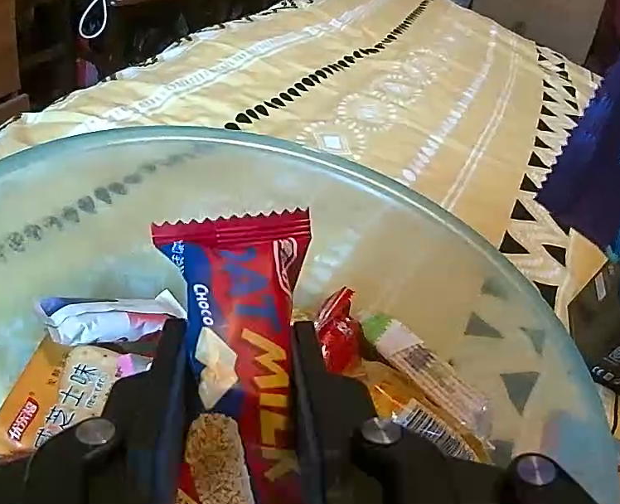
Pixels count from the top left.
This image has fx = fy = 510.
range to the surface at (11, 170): 22 cm.
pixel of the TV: TV not visible.
